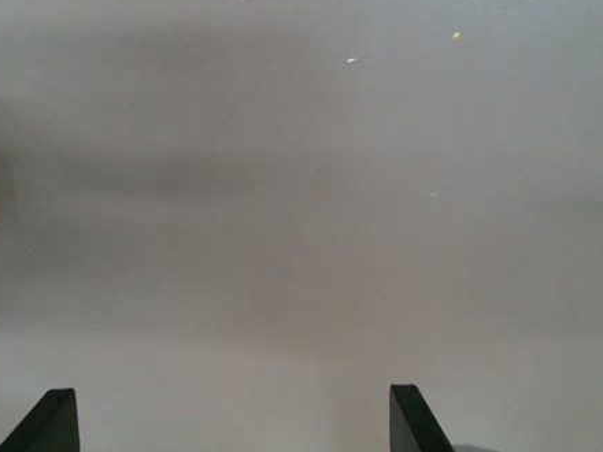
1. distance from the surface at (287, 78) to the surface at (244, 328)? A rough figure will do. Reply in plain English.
The surface at (287, 78) and the surface at (244, 328) are 25 cm apart.
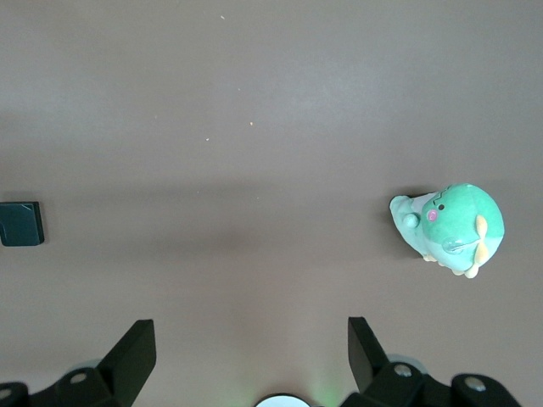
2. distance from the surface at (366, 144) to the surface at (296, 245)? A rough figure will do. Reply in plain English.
The surface at (366, 144) and the surface at (296, 245) are 22 cm apart.
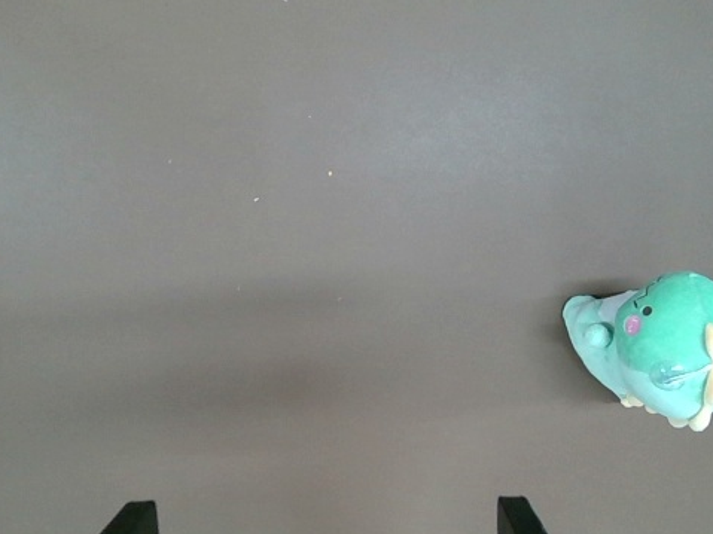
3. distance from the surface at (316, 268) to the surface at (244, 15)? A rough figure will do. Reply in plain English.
The surface at (316, 268) and the surface at (244, 15) are 27 cm apart.
